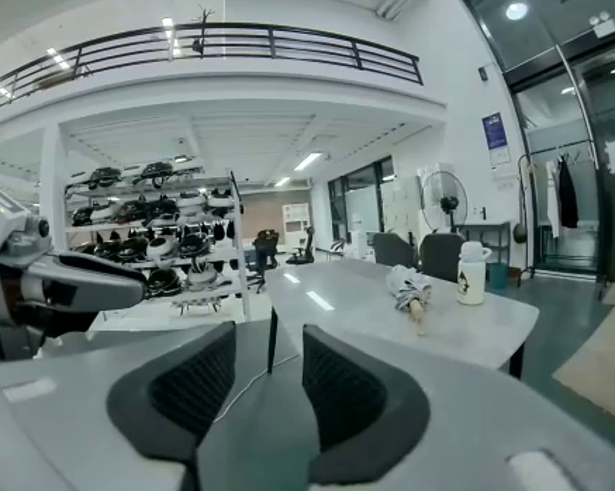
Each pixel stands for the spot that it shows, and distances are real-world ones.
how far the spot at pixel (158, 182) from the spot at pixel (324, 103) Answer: about 1.99 metres
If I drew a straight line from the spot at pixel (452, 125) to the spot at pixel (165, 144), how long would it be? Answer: about 4.68 metres
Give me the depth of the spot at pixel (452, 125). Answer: about 2.73 metres
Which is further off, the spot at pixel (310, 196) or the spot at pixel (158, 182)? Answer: the spot at pixel (310, 196)
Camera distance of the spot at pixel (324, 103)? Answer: about 2.13 metres
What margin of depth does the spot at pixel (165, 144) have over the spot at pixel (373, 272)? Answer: about 1.72 metres
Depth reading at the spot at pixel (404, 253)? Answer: about 1.96 metres
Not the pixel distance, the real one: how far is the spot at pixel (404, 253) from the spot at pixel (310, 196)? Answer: about 4.07 metres
